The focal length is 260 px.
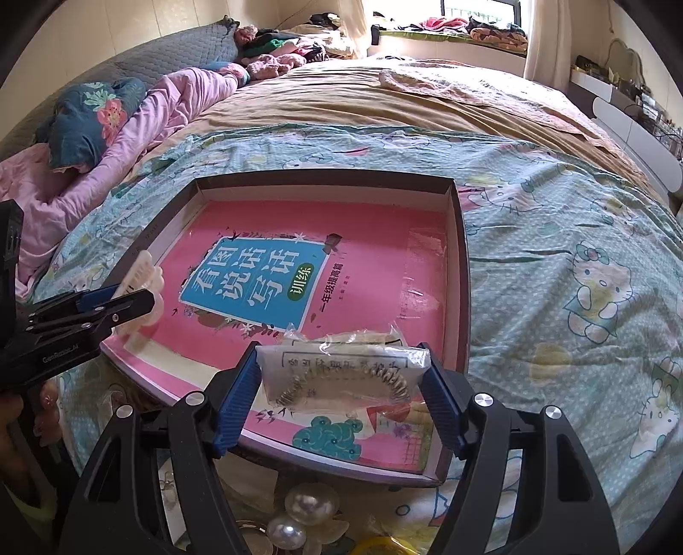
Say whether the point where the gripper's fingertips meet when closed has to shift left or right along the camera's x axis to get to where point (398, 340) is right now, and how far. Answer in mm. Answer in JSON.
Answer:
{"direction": "right", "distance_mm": 25}

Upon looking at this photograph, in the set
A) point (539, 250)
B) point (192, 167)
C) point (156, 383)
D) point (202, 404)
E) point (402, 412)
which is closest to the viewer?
point (202, 404)

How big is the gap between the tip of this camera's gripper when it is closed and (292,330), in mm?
53

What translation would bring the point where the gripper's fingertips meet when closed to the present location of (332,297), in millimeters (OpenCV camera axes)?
(-5, -25, 56)

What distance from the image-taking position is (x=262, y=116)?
53.2cm

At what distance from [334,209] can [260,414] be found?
0.625 feet

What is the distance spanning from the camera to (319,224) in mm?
238

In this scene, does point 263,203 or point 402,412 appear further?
point 263,203

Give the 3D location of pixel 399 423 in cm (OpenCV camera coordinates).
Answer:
(3.4, 7.9, 12.8)

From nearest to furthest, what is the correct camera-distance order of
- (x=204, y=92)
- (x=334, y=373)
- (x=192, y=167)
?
1. (x=334, y=373)
2. (x=192, y=167)
3. (x=204, y=92)

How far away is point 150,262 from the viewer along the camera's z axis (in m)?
0.18

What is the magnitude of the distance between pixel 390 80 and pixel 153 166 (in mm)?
647

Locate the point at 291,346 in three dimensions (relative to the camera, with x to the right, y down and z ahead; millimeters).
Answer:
(-19, 26, 100)

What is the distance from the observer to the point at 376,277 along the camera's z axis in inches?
7.56

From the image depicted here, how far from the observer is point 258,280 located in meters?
0.20

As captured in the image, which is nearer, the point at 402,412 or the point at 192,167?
the point at 402,412

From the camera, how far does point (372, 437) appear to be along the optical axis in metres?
0.12

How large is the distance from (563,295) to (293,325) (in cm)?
21.2

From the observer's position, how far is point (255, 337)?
0.17 m

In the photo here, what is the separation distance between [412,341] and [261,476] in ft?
0.39

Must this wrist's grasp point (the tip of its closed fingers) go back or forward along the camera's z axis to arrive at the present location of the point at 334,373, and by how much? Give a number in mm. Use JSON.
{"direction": "back", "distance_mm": 34}

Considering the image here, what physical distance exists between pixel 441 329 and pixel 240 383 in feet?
0.41

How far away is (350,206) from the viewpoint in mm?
248

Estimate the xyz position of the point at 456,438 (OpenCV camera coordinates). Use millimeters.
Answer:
(35, 47, 62)

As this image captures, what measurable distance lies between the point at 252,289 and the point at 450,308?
146mm

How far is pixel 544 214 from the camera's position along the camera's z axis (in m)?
0.20

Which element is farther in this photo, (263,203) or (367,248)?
(263,203)
